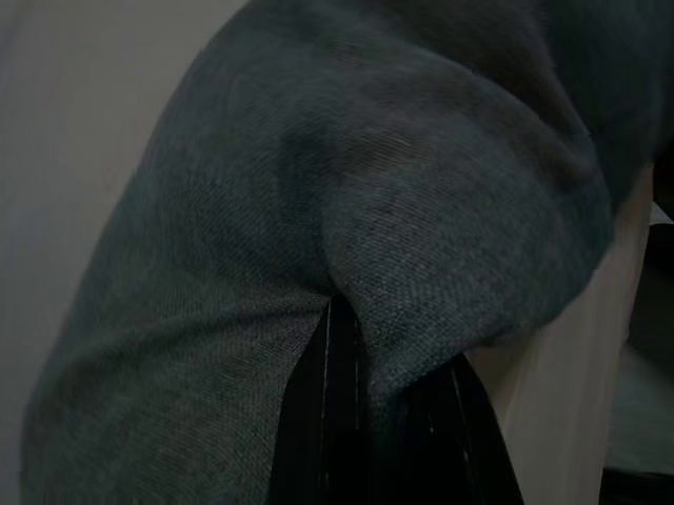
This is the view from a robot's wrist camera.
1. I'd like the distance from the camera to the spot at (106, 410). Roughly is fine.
About 11cm.
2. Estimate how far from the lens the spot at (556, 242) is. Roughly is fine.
The camera is 10cm from the spot at (556, 242).
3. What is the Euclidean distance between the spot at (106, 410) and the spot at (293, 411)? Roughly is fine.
It comes to 7cm.
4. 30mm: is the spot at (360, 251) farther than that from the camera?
Yep
